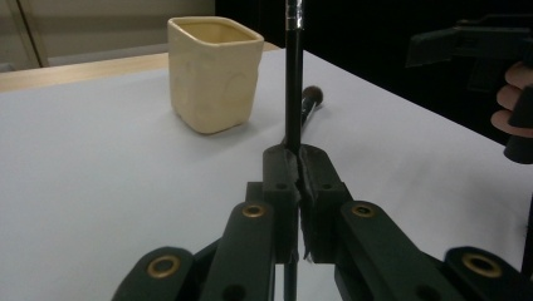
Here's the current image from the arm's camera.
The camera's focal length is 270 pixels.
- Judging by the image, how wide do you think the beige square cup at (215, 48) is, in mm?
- The breadth of the beige square cup at (215, 48) is about 95 millimeters.
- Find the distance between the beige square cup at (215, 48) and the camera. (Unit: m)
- In this image, the depth of the beige square cup at (215, 48) is roughly 0.249 meters.
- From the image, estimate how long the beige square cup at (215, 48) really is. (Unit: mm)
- Along its longest axis, the beige square cup at (215, 48) measures 135 millimeters.
